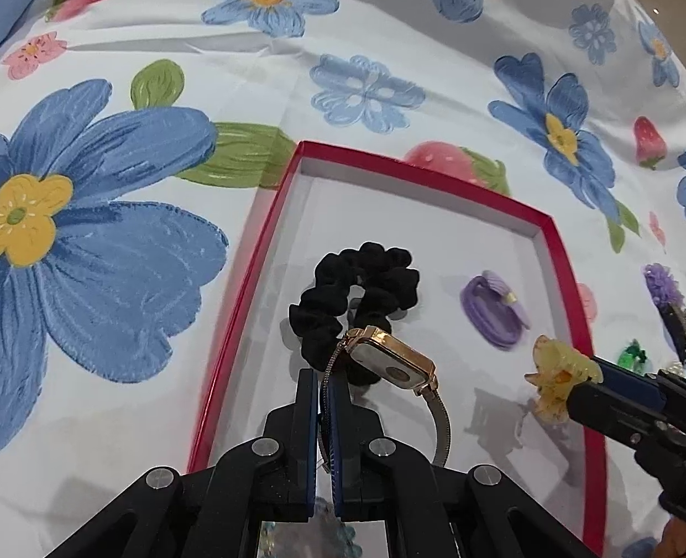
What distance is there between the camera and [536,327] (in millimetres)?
212

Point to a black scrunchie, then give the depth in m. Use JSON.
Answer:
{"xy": [359, 290], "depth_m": 0.181}

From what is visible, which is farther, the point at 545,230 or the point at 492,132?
the point at 492,132

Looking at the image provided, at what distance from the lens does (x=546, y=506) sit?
140 millimetres

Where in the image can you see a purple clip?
(668,295)

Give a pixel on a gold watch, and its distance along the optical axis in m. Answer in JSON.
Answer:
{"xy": [392, 361], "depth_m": 0.125}

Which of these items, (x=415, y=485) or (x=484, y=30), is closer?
(x=415, y=485)

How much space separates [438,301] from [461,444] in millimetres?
87

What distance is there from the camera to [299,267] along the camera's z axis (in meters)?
0.192

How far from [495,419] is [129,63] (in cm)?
40.0

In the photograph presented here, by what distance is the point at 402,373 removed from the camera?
12.7 cm

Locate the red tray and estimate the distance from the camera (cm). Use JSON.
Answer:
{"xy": [566, 284], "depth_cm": 21.5}

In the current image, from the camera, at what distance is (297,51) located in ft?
0.906

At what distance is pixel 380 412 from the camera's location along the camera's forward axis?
15.7 cm

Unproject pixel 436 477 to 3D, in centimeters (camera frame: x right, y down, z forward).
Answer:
(2.3, 4.7, 7.0)

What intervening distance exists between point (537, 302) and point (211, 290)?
0.220 meters

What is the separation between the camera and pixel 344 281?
0.577ft

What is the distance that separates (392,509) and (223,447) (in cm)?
8.9

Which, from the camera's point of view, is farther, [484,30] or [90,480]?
[484,30]

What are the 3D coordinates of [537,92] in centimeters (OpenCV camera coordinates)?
(29.1, -27.6, 39.0)

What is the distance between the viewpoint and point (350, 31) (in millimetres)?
300
